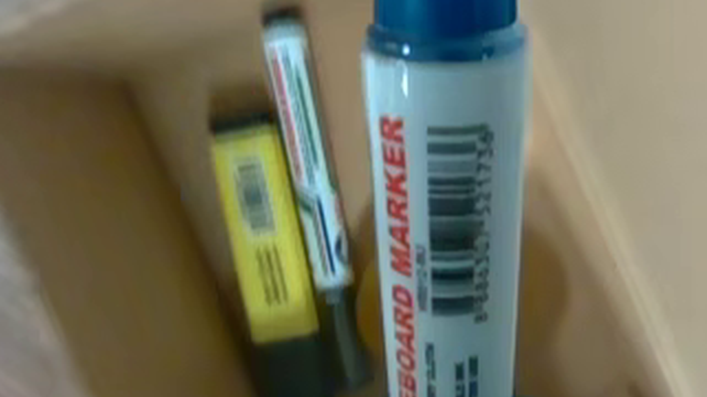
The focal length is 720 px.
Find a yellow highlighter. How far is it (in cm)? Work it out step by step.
Location: (294, 393)
Edges: (239, 277), (306, 264)
Apparent size = √((306 − 239)² + (277 − 264)²) = 68 px
Physical size ≈ 2.4 cm
Depth = focal length × physical size ÷ apparent size = 720 × 2.4 ÷ 68 = 25.4 cm
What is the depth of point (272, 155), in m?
0.254
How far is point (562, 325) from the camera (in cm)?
27.5
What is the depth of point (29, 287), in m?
0.171
